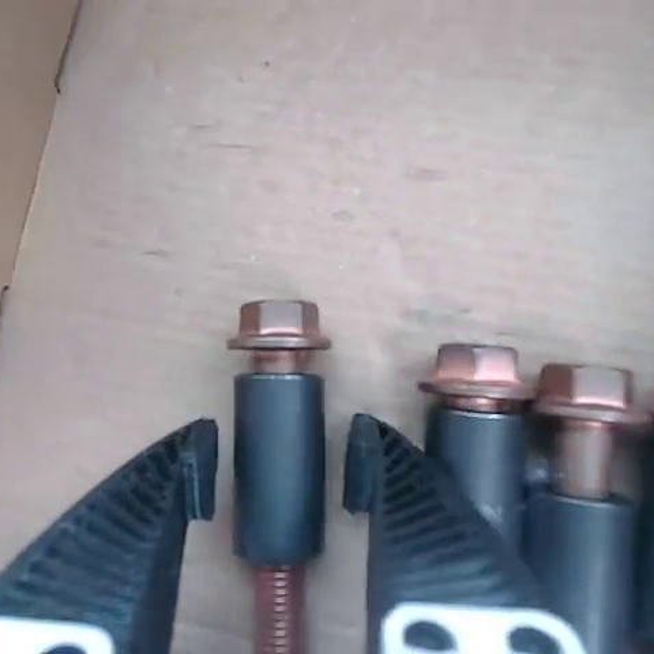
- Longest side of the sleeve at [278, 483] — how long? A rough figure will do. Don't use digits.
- Four centimetres
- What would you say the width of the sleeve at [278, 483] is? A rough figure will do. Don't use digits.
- Two centimetres
